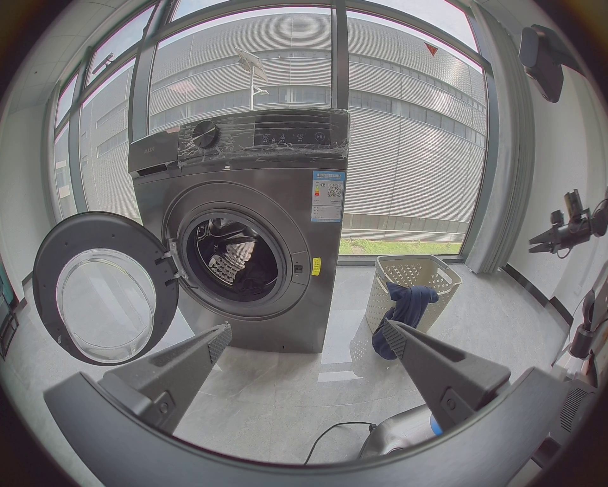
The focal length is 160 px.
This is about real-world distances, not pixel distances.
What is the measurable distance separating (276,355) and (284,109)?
0.833m

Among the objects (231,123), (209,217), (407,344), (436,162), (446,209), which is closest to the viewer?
(407,344)

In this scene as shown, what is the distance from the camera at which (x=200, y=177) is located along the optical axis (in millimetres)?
320

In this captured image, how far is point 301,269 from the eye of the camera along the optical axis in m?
0.427

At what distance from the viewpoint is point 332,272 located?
1.393 ft

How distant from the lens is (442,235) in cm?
124.0

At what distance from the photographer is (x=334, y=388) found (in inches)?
19.43

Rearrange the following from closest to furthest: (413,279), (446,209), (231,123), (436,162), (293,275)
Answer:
(231,123), (293,275), (413,279), (436,162), (446,209)

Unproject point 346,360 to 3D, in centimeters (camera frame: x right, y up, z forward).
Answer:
(18.4, -50.5, 60.1)

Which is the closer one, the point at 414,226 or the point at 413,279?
the point at 413,279

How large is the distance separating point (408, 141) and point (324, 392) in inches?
58.26

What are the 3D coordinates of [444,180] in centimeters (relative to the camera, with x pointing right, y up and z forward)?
(112.8, 50.3, 100.5)

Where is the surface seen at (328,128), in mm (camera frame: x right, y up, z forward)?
(48, 219, 274)

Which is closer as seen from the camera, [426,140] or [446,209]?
[426,140]

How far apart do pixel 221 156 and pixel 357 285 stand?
1.042 meters

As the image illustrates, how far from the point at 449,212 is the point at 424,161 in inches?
21.50

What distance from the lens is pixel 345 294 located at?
3.240 ft

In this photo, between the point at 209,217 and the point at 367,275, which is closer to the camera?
the point at 209,217

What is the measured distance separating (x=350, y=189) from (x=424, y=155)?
0.634 meters

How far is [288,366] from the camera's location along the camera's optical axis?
1.903 ft

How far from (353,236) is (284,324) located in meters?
0.908

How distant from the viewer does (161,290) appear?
15.11 inches

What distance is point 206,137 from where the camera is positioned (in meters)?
0.270
